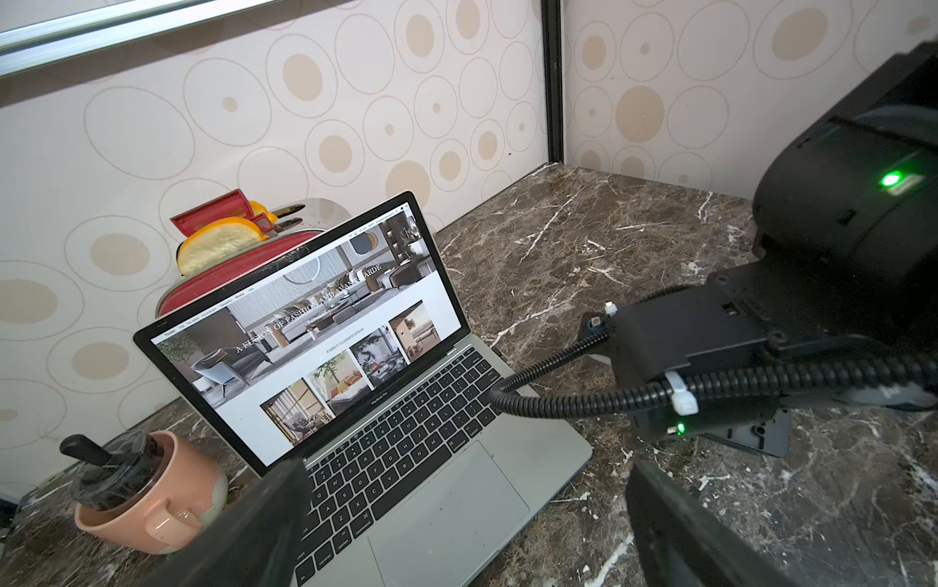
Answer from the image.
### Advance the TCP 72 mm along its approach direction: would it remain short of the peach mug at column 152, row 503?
Yes

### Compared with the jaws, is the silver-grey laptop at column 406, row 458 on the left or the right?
I'm going with left.

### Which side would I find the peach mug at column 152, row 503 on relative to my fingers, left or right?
From what I can see, left.

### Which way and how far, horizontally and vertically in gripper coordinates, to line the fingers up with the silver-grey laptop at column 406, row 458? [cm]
Move the gripper 6.5 cm left and 22.6 cm down.

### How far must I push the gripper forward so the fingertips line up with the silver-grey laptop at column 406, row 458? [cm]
The silver-grey laptop at column 406, row 458: 18.4 cm.

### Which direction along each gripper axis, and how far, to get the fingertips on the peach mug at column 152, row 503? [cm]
Measured from the fingertips in the tool frame, the peach mug at column 152, row 503 lies 28.6 cm left, 20.6 cm down and 12.4 cm forward.

